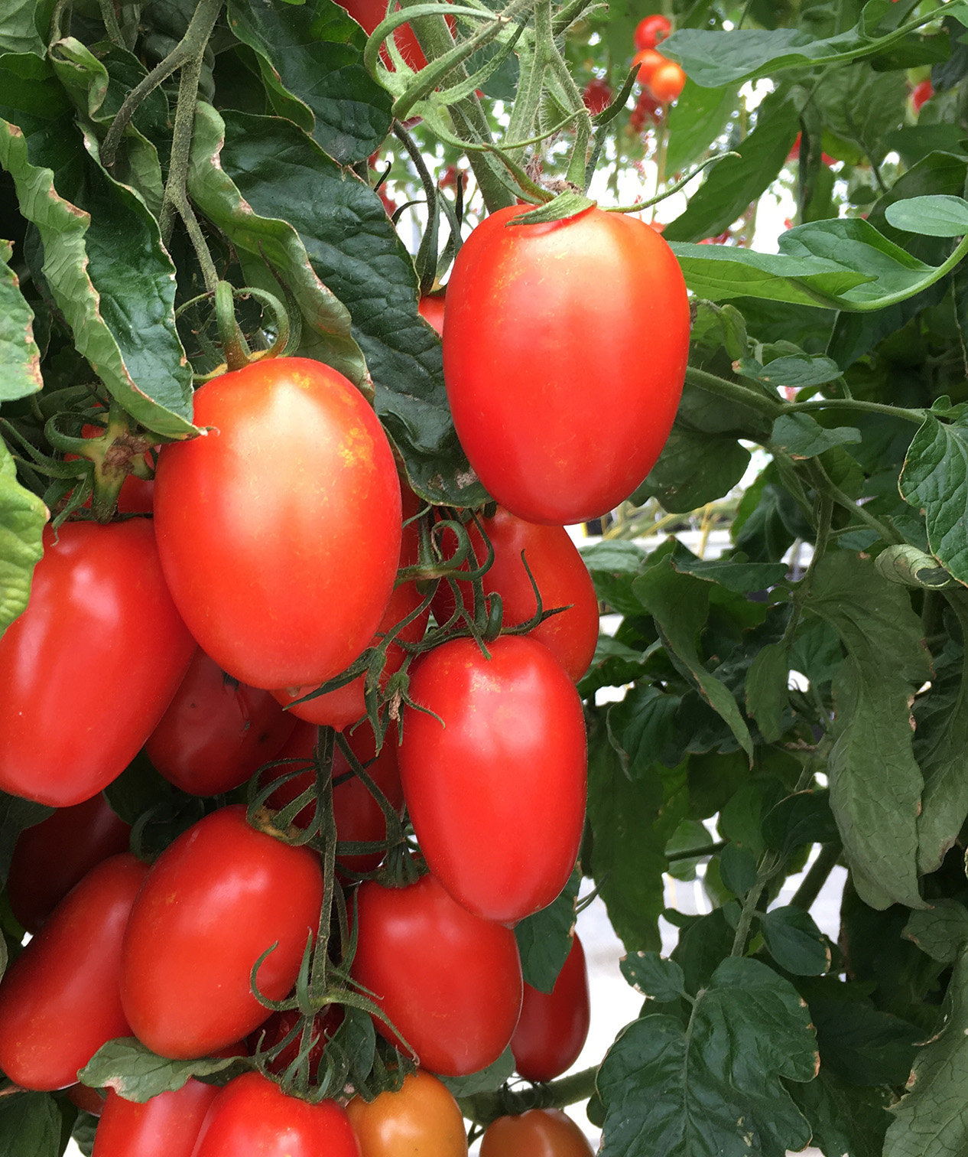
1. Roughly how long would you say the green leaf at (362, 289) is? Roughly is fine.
11 centimeters
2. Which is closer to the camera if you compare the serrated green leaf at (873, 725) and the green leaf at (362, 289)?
the green leaf
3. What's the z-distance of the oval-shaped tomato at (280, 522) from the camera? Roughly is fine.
34 centimeters
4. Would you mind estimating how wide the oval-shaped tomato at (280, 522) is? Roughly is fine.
5 centimeters
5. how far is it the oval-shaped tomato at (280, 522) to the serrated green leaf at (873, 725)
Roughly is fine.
25 centimeters
